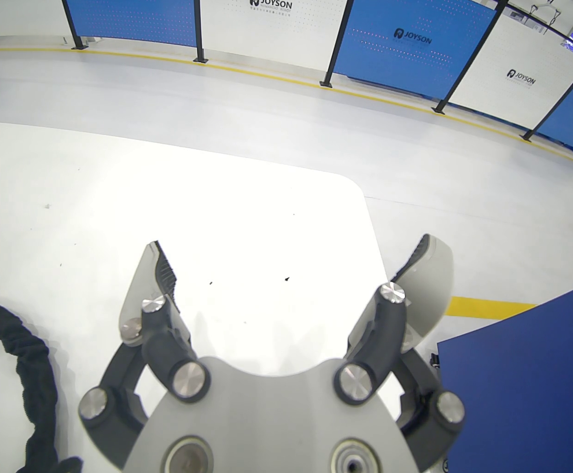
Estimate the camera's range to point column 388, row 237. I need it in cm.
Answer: 125.5 cm.
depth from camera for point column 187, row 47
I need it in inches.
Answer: 83.1 in.
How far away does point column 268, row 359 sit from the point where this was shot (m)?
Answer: 0.225 m.
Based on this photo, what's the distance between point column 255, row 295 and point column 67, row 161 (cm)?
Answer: 37.7 cm.
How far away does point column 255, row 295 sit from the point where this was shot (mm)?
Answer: 264 mm.
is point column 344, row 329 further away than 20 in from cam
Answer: No.
